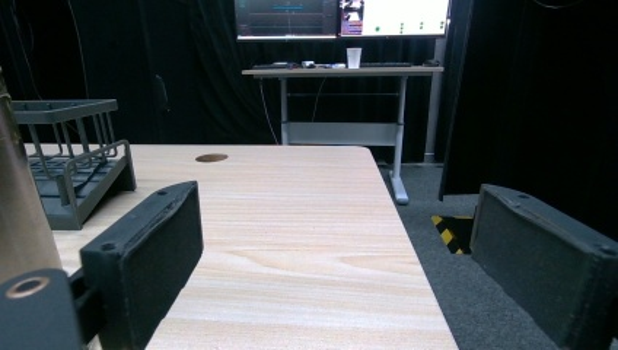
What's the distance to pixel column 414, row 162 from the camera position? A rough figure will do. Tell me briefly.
Approximately 2438 mm.
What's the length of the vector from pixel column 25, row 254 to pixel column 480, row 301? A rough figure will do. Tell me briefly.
They're about 1211 mm apart.
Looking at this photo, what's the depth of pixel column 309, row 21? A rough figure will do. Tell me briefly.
Roughly 1907 mm.
